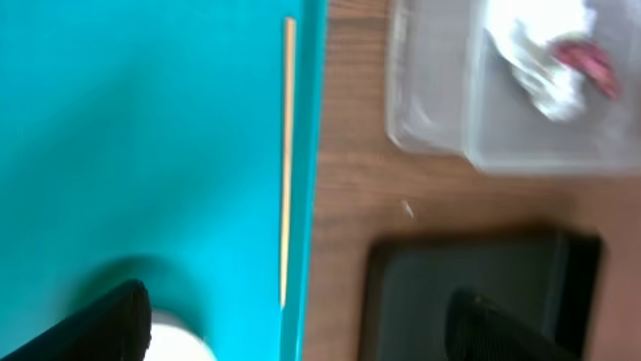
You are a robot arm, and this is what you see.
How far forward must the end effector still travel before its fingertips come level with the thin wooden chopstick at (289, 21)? 10.8 inches.
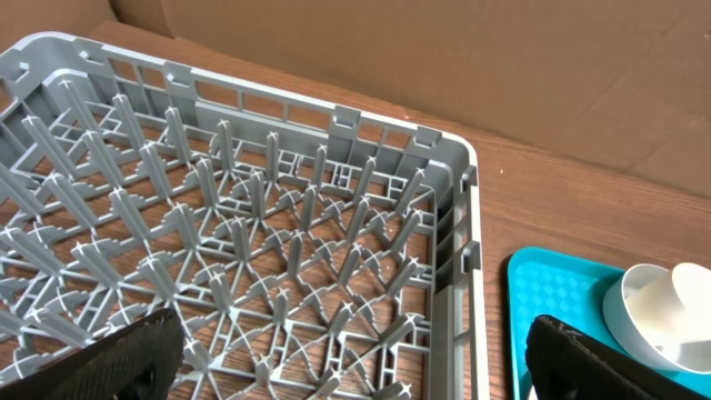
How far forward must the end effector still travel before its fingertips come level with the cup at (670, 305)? 8.5 inches.
